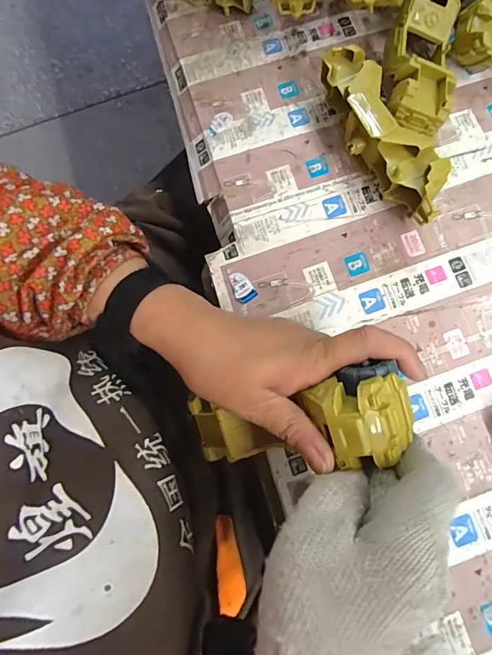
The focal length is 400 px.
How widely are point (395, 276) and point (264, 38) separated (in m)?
0.30

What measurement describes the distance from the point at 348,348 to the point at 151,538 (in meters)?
0.16

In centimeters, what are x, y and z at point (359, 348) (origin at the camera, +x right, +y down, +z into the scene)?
(7.4, 1.1, 24.8)

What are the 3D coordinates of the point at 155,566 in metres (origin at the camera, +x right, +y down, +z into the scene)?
(-0.047, 0.132, 0.262)

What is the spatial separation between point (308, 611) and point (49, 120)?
1530 mm

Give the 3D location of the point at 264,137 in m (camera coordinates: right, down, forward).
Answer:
(0.021, -0.193, 0.376)

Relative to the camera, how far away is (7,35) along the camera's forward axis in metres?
1.41

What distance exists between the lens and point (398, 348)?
24.7 cm

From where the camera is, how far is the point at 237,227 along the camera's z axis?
369mm

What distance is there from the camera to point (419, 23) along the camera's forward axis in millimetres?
316

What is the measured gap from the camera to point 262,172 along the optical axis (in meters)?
0.37

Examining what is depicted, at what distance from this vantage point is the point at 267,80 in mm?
386

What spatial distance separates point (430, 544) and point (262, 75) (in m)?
0.42

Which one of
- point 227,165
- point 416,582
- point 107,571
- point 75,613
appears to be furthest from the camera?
point 227,165

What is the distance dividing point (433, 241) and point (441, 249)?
0.01 metres

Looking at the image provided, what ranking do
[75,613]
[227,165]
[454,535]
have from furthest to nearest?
[227,165], [454,535], [75,613]

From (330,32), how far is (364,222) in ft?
0.74

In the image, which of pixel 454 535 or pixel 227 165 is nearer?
pixel 454 535

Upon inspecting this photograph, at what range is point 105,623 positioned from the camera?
0.776 ft

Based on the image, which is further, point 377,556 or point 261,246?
point 261,246

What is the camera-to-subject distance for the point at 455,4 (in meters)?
0.31

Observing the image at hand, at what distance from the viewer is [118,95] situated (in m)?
1.29

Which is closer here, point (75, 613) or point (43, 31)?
point (75, 613)
